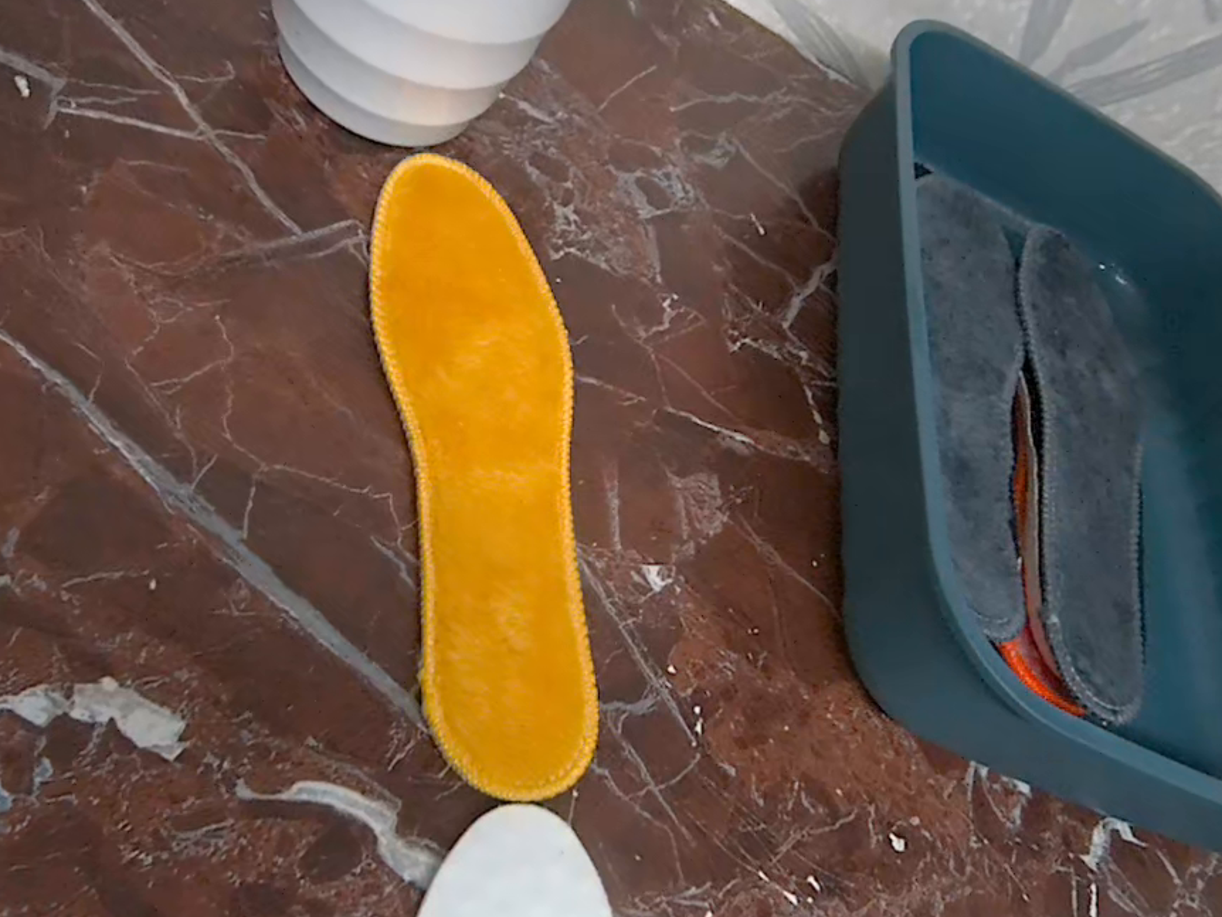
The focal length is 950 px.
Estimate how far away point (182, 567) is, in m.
0.283
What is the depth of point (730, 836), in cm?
31.6
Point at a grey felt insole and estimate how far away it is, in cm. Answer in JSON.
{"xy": [1079, 355], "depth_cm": 45.0}
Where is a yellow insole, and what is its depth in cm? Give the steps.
Position in the image: (474, 347)
Edge pixels: (447, 159), (533, 800)
Span in the image = sqrt((533 - 447)^2 + (800 - 159)^2) = 647 px
Real span ≈ 23.7 cm
Depth = focal length * real span / span in the image = 950 * 23.7 / 647 = 34.8 cm
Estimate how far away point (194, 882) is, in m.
0.249
